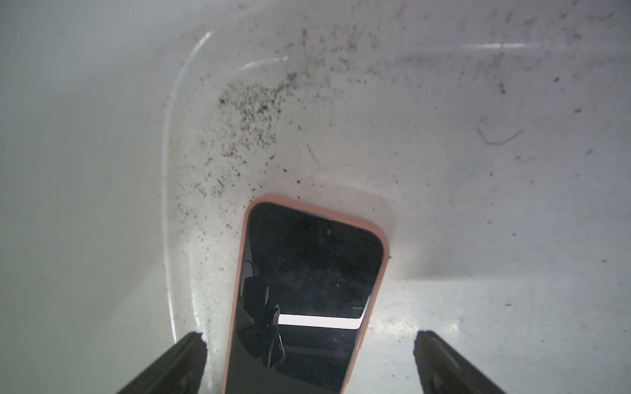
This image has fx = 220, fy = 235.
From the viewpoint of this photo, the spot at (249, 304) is 13.9 centimetres away.
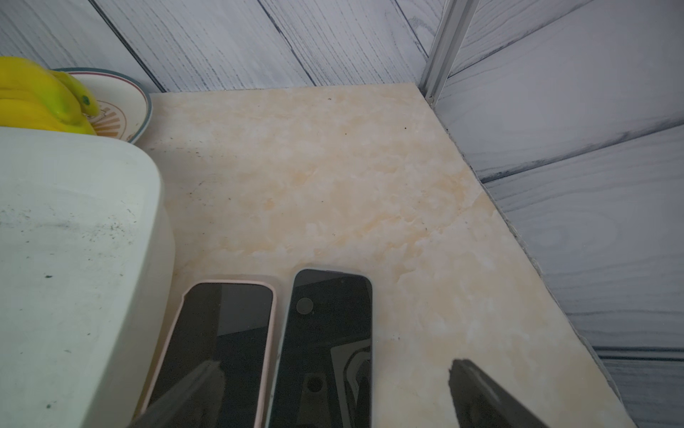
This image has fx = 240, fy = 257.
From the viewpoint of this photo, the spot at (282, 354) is 17.9 centimetres away.
